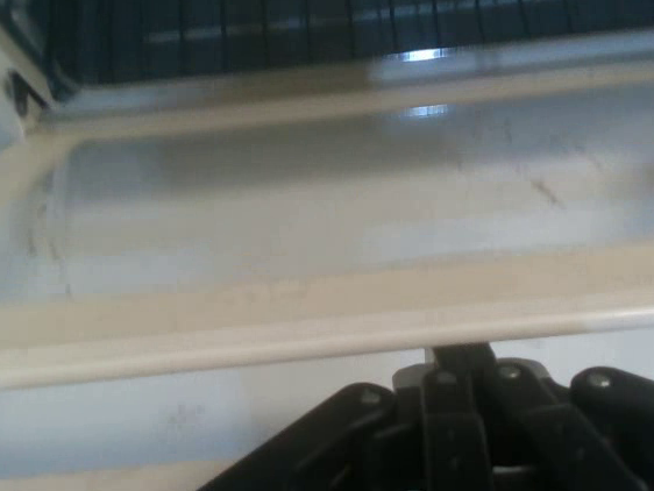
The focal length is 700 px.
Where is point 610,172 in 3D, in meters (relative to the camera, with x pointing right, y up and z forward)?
(0.160, 0.041, 0.401)

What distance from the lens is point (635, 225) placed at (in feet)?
1.271

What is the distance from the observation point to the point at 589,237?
386 mm

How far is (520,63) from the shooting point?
410 millimetres

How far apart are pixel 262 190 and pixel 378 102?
0.086 meters

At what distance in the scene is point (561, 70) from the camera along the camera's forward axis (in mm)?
413

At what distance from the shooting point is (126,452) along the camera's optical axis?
354 millimetres

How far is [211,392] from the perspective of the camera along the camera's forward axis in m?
0.359

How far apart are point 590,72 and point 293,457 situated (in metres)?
0.367

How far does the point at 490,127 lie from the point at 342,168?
0.296 feet

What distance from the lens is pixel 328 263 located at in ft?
1.283

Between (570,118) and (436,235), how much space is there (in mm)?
108

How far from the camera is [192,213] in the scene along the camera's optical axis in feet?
1.332

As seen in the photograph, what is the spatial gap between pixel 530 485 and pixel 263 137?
33.1cm

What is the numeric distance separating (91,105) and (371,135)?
0.162 metres

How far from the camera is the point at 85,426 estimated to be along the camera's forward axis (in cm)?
36.1

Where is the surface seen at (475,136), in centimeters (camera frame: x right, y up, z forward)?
(8.7, 6.4, 41.3)

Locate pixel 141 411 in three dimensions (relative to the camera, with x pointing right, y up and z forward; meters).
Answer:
(-0.094, -0.084, 0.360)
